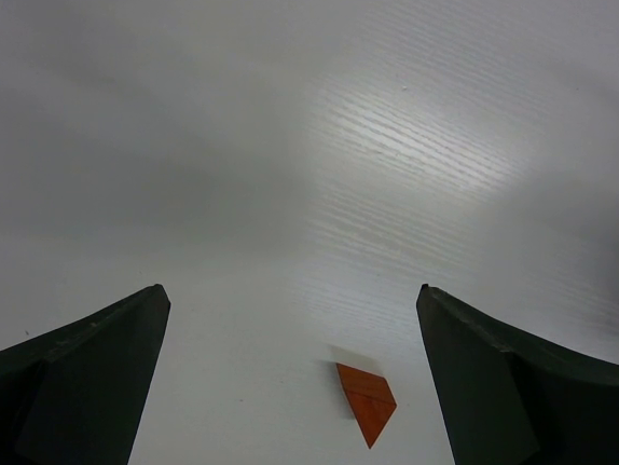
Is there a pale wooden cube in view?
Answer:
no
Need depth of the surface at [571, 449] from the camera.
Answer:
2.5 in
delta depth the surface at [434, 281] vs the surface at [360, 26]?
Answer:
2.2 in
